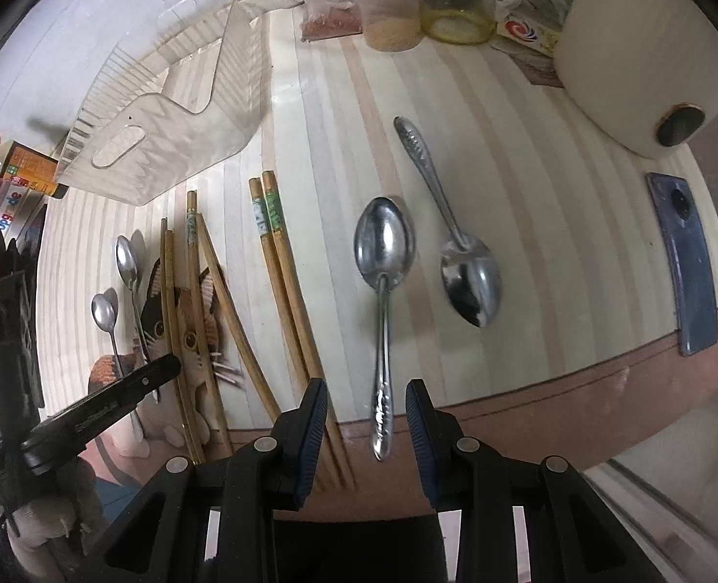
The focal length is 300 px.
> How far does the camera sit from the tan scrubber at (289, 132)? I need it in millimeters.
not in the image
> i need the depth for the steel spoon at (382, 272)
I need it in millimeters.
approximately 181 millimetres
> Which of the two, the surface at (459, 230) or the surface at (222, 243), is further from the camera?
the surface at (222, 243)
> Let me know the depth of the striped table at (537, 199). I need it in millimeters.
approximately 173 millimetres
